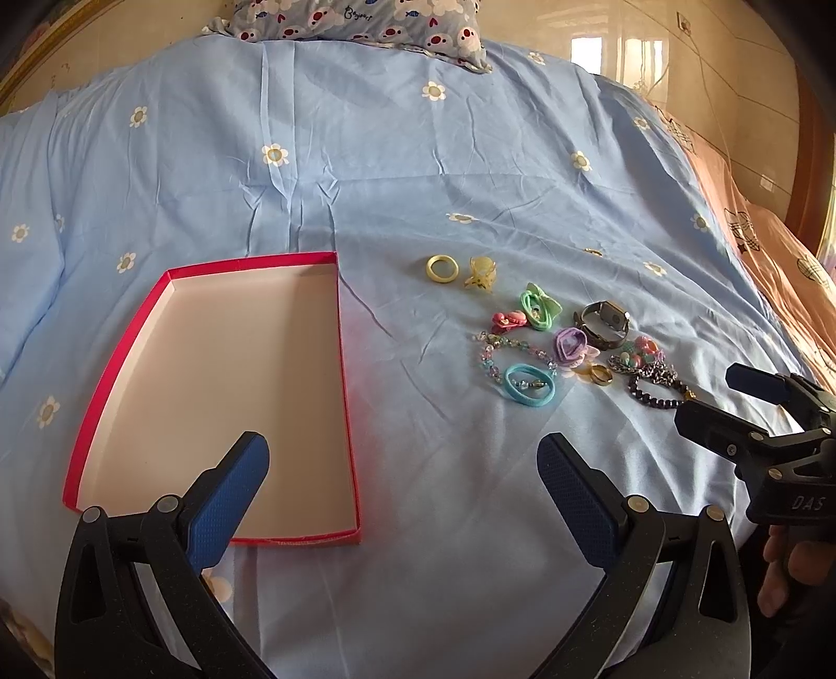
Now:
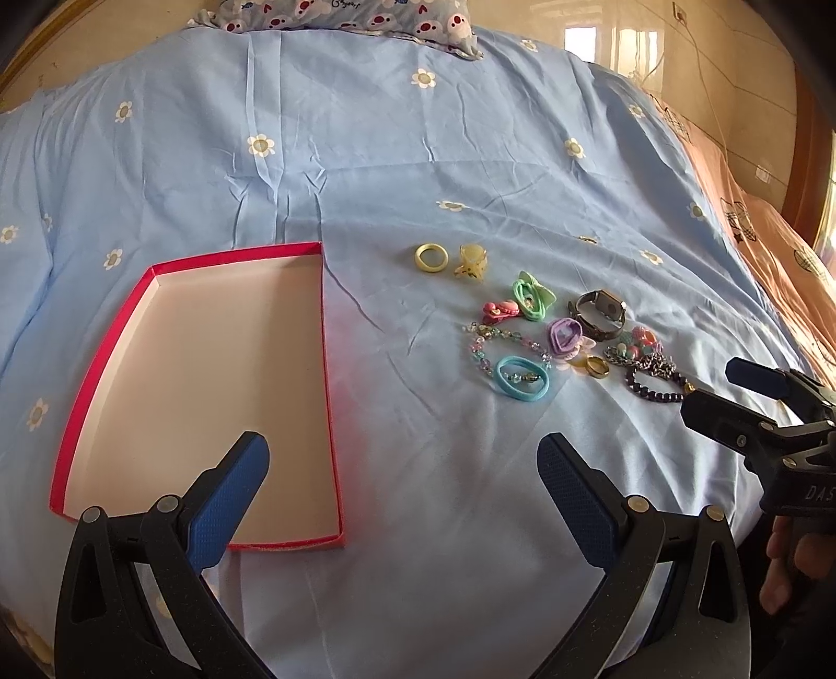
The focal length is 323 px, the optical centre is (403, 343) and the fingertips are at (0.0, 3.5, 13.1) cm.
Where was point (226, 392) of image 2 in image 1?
[243, 396]
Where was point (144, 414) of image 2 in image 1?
[158, 415]
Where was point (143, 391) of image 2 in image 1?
[158, 393]
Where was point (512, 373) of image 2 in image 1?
[520, 380]
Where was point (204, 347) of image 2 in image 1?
[221, 351]
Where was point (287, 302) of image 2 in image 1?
[304, 309]
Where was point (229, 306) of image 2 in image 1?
[246, 312]
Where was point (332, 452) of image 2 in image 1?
[350, 453]
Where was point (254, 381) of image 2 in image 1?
[271, 385]
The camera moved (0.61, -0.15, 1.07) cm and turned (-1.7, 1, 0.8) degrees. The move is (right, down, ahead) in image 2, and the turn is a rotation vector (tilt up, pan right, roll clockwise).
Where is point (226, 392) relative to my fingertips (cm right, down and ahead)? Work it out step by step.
Match in image 1: (243, 396)
Lens distortion: too large to triangulate
Estimated depth ~ 21.1 cm
Right of the camera ~ -13.0 cm
Down from the camera ~ 3.6 cm
Offset = (right, down, depth) - fingertips = (-13.0, 3.6, 21.1) - (0.0, 3.5, 13.1) = (-13.0, 0.1, 8.0) cm
Would closing now pinch that exact spot? no
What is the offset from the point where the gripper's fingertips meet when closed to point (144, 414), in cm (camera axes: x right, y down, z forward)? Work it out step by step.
Match in image 1: (158, 415)
Lens distortion: too large to triangulate
Estimated depth ~ 18.6 cm
Right of the camera ~ -20.0 cm
Down from the camera ~ 5.5 cm
Offset = (right, down, depth) - fingertips = (-20.0, 5.5, 18.6) - (0.0, 3.5, 13.1) = (-20.0, 2.0, 5.5) cm
Would closing now pinch that exact spot? no
